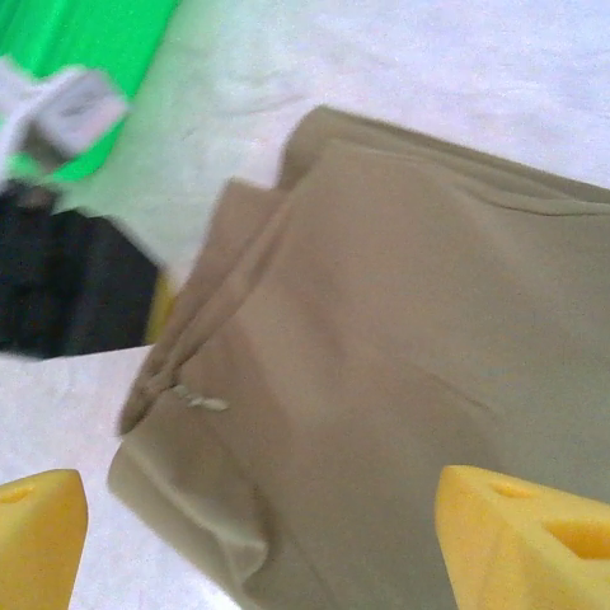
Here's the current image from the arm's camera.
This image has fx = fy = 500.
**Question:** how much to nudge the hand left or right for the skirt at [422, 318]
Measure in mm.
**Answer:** Right 79 millimeters.

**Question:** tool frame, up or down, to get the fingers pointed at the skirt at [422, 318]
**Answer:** Down.

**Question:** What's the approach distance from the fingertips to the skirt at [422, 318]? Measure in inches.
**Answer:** Around 5.6 inches.

